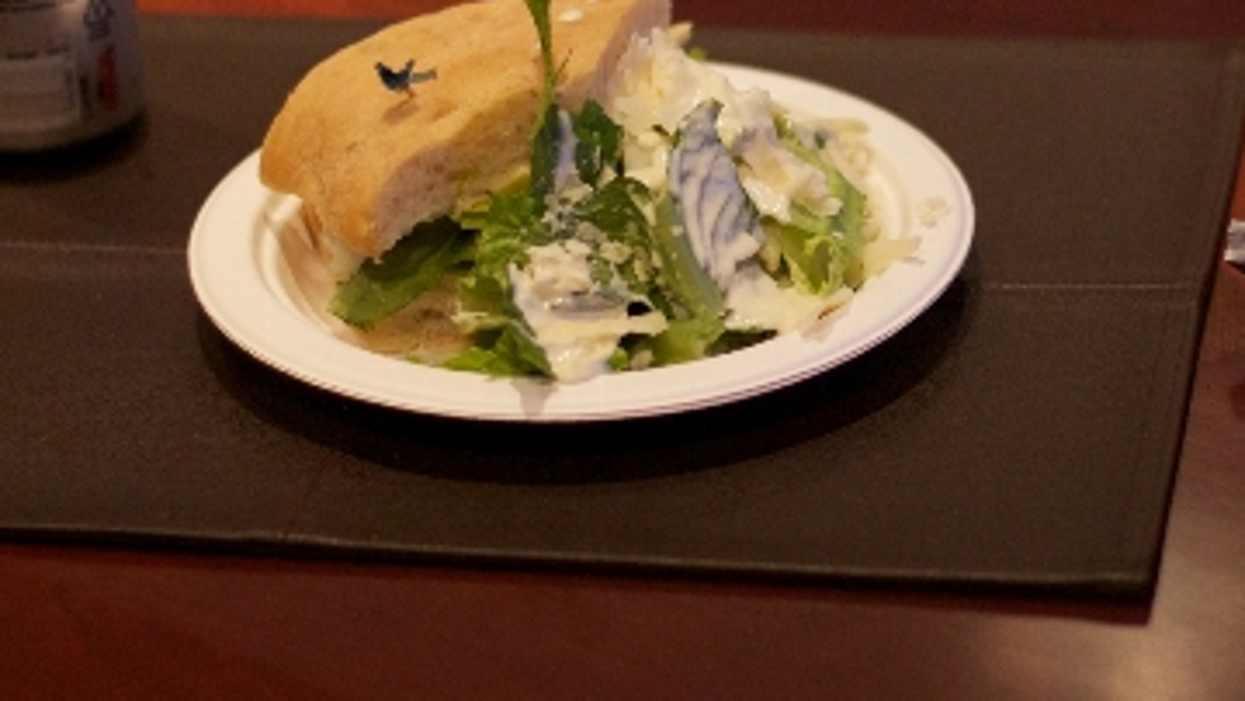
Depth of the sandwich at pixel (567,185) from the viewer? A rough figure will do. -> 107 cm
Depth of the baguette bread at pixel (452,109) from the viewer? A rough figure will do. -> 108 cm
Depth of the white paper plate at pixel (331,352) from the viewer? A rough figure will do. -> 104 cm
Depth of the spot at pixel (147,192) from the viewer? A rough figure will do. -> 118 cm
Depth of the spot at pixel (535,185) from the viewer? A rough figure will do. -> 106 cm
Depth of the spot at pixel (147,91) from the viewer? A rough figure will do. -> 124 cm
